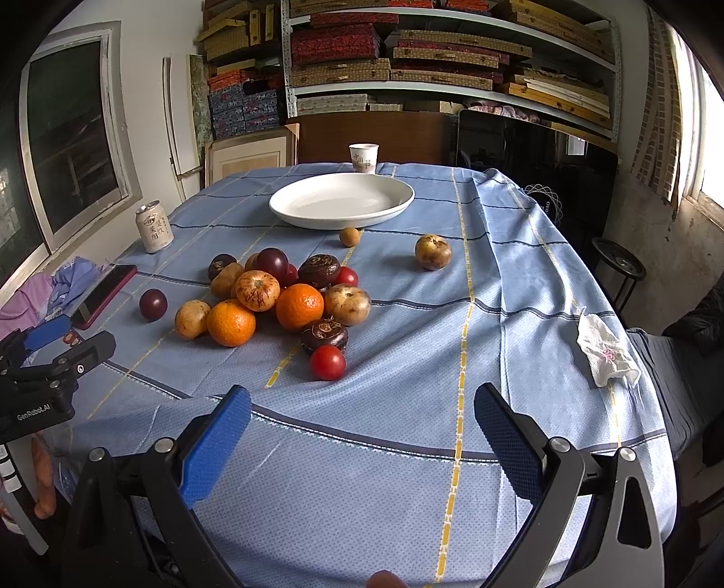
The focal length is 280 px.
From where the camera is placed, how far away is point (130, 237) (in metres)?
1.045

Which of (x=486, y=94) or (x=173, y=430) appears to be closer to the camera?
(x=173, y=430)

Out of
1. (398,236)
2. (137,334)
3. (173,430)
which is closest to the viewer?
(173,430)

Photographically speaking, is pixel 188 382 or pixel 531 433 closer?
pixel 531 433

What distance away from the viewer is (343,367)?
21.0 centimetres

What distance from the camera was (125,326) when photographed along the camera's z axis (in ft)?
0.884

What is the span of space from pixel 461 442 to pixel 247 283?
21.5 centimetres

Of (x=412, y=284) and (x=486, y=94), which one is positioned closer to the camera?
(x=412, y=284)

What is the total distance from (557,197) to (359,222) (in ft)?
4.496

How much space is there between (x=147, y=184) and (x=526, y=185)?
80.66 inches

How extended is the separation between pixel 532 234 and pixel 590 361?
26.9cm

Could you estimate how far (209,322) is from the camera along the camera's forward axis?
225 mm

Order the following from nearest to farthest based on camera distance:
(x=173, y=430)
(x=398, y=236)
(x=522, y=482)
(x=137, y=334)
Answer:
1. (x=522, y=482)
2. (x=173, y=430)
3. (x=137, y=334)
4. (x=398, y=236)

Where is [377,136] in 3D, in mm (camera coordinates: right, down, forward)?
(69, -910, 1270)

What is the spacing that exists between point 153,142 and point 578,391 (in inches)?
74.38

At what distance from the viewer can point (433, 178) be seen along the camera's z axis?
65.0 centimetres

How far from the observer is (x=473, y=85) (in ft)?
3.254

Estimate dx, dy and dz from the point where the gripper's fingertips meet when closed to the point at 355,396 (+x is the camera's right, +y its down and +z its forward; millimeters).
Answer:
(-7, 30, 73)

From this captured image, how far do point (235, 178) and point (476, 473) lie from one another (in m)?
0.927

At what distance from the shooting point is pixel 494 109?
1071 mm

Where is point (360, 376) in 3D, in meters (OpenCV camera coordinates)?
(-0.003, 0.052, 0.212)

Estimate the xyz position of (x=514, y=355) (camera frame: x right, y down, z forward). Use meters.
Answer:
(0.139, 0.043, 0.228)

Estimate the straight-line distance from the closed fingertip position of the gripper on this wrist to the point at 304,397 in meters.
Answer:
0.084

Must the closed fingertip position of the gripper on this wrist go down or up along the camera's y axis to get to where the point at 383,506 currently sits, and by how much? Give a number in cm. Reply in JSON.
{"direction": "down", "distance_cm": 8.3}

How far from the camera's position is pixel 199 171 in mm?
1434

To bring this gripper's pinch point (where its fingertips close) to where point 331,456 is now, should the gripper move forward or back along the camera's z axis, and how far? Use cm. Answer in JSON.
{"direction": "forward", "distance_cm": 3.2}

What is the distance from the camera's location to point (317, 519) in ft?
0.426
